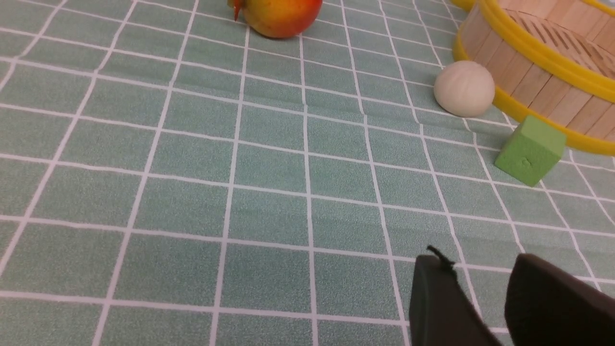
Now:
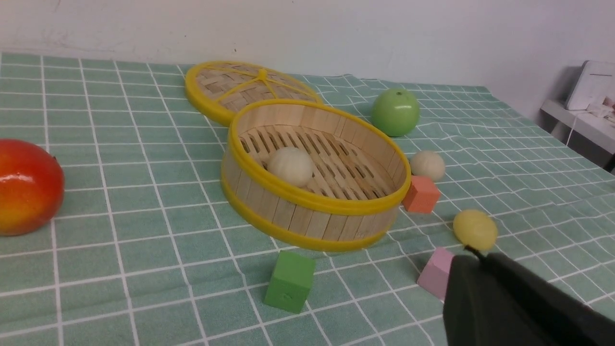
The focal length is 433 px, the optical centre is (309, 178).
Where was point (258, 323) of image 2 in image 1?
[488, 179]
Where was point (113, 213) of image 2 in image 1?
[352, 48]
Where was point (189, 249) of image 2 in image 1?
[419, 96]
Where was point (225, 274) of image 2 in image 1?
[455, 127]
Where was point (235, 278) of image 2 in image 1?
[466, 133]
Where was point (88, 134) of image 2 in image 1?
out of view
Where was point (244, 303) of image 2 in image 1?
[474, 158]
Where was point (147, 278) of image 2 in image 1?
[380, 107]
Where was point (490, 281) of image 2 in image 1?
on the gripper
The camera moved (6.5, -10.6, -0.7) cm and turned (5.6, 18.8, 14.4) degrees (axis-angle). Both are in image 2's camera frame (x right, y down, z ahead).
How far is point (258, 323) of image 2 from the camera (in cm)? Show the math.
In image 1: (488, 179)
Lens distortion: small
Without the rotation = (488, 179) rotated by (-5.6, -18.8, -14.4) degrees = (338, 195)
Parallax in y = 195 - 323 = -128 px
Pixels from centre = 195 - 178 = 17 px
Depth = (focal length * move down - pixels from centre * move ahead) / parallax = (433 * (-10.6) - 17 * (-0.7)) / (-128) = (-4589.8 - (-11.9)) / (-128) = -4577.9 / (-128) = 35.8 cm
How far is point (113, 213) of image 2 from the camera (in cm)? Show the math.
In image 1: (352, 48)
Lens distortion: small
Without the rotation = (352, 48) rotated by (-5.6, -18.8, -14.4) degrees = (181, 101)
Parallax in y = 101 - 213 = -112 px
Pixels from centre = 101 - 178 = -77 px
Depth = (focal length * move down - pixels from centre * move ahead) / parallax = (433 * (-10.6) - (-77) * (-0.7)) / (-112) = (-4589.8 - 53.9) / (-112) = -4643.7 / (-112) = 41.5 cm
